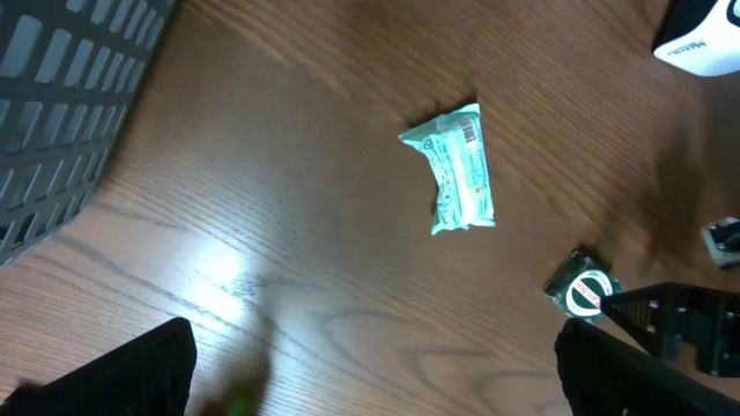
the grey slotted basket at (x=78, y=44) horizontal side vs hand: Left
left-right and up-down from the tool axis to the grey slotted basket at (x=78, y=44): Left by 15 centimetres, up by 6 centimetres
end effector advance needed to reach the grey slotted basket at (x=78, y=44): 14 centimetres
